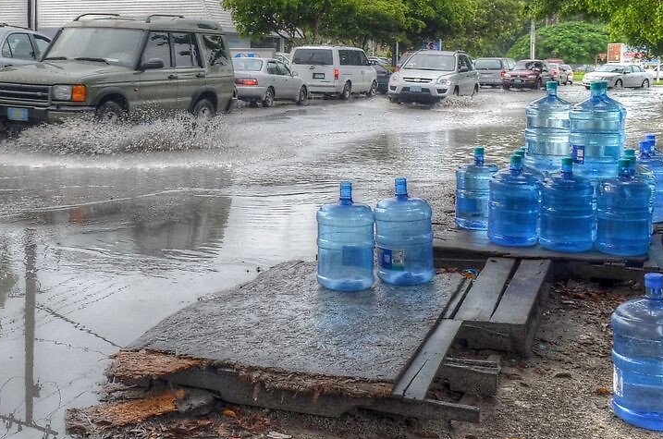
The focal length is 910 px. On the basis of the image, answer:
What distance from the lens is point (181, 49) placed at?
623 inches

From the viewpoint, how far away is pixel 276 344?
4.50 metres

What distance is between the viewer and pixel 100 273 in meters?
6.74

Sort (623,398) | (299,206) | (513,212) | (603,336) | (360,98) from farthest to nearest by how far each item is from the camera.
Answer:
(360,98), (299,206), (513,212), (603,336), (623,398)

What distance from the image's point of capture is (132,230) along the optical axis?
838 cm

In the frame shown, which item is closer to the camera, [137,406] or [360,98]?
[137,406]

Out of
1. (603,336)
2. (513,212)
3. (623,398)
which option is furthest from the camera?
(513,212)

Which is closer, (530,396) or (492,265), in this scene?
(530,396)

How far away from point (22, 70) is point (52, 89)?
0.92 meters

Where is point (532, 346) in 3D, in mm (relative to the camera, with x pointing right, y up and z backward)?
(1126, -711, -5115)

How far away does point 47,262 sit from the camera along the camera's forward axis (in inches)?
277

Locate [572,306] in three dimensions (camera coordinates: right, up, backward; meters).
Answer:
(1.58, -0.57, -5.99)

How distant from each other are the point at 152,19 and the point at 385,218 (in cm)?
1142

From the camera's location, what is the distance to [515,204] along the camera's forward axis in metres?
6.56

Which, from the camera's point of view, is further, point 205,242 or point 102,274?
point 205,242

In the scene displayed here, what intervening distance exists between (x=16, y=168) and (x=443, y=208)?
6.10m

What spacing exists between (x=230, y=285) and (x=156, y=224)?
2.45 metres

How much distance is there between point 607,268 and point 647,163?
1786 mm

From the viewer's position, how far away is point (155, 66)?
48.7 ft

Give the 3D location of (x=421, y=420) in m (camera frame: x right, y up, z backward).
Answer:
(0.40, -0.88, -4.02)

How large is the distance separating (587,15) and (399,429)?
86.2 ft

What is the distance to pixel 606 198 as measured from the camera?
246 inches

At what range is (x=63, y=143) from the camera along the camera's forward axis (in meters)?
13.8
